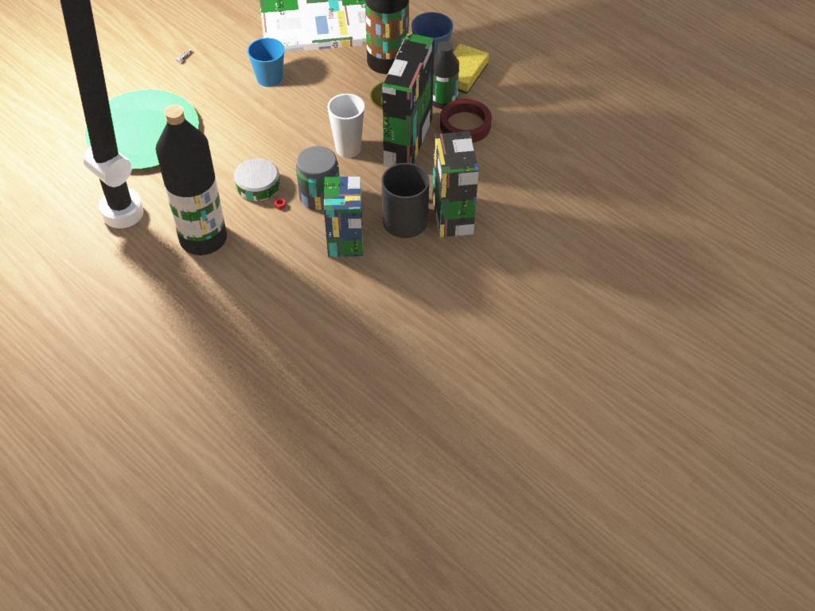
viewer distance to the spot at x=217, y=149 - 210cm
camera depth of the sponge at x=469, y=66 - 220cm
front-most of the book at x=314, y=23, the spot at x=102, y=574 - the spot at x=102, y=574
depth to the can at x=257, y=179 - 201cm
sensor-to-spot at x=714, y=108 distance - 218cm
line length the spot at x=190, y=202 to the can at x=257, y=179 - 21cm
